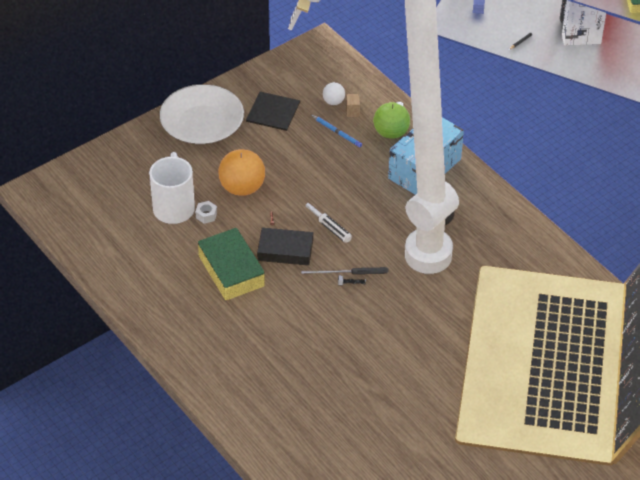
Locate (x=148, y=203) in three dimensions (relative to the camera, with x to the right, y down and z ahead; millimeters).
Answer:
(-291, -62, 3031)

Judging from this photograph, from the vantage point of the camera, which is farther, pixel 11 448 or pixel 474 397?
pixel 11 448

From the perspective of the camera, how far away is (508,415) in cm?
272.6

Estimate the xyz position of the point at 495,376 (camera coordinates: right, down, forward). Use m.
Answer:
(0.273, 0.212, 2.775)

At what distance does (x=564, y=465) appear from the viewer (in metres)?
2.680

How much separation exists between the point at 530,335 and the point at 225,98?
0.731m

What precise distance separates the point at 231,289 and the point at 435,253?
338mm

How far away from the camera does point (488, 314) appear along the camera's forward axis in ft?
9.377

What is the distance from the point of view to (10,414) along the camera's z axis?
3705mm

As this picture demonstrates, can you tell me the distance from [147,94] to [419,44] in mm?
970

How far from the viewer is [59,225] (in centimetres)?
299.6

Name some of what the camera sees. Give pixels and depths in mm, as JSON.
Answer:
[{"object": "mug", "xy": [172, 189], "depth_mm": 2938}, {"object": "pen", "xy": [337, 131], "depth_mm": 3139}]

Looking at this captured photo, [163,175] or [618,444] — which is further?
[163,175]

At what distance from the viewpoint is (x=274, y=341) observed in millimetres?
2834

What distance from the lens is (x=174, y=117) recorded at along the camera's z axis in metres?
3.157

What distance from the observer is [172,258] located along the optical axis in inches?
116.09

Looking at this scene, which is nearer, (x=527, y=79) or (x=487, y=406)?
(x=487, y=406)

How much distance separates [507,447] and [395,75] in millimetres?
1853
